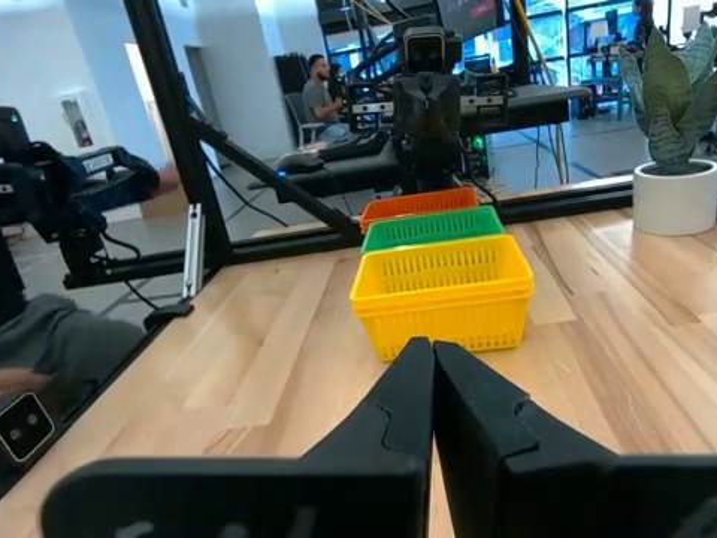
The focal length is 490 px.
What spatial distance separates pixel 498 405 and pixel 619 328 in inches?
15.94

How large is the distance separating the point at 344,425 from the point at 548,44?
453.4 cm

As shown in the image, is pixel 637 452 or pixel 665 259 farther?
pixel 665 259

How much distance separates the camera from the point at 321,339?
50.5 cm

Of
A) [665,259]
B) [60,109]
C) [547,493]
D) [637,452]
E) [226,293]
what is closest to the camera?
[547,493]

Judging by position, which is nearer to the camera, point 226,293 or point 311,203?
point 226,293

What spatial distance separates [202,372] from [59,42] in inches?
159.67

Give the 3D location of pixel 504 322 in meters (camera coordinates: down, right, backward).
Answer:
(0.044, 0.121, -0.395)

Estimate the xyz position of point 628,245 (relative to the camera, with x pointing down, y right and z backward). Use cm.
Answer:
(-2.8, 33.0, -57.0)

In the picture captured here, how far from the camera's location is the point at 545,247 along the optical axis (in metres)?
0.62

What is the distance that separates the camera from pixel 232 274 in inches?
29.68

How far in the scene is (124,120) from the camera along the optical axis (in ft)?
12.61

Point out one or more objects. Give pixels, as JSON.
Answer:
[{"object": "person", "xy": [321, 93]}]

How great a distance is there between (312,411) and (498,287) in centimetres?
18.0

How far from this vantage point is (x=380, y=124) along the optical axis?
1.932ft

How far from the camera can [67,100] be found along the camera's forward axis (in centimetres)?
369.3

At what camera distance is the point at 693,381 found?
0.33 meters

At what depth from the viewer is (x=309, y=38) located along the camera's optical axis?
13.476 feet
